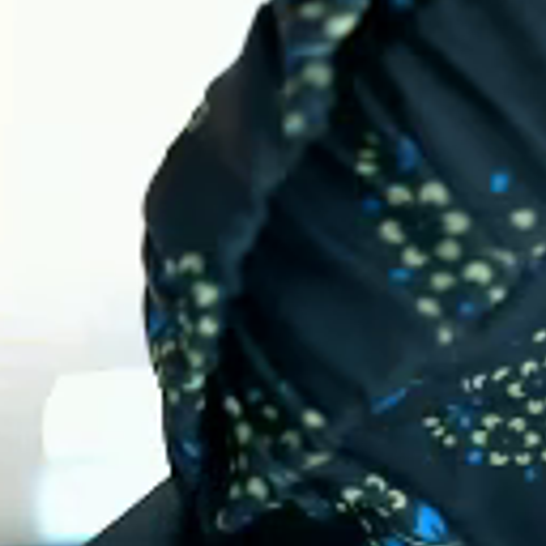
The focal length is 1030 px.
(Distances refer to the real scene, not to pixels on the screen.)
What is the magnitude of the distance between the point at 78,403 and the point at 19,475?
2.4 centimetres

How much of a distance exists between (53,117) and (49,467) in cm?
8.1

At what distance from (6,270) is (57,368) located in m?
0.025

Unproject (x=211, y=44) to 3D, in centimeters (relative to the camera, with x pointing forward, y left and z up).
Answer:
(18.2, 1.1, 4.0)

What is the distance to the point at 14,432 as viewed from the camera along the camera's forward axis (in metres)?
0.213

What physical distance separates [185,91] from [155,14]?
0.015 meters

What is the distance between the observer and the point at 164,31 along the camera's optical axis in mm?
178

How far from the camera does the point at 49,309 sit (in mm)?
198

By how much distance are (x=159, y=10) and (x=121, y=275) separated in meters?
0.051

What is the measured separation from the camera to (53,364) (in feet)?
0.671

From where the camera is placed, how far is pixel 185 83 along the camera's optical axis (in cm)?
18.4

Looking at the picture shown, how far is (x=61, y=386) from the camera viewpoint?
208 mm

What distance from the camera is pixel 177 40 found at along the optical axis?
0.587 feet

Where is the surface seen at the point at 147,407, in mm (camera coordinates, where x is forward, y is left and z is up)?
(215, 27, -28)

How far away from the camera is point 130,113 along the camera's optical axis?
18.3cm

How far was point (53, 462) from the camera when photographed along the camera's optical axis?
21.9 cm

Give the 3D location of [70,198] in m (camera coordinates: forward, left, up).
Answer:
(0.187, 0.037, 0.014)
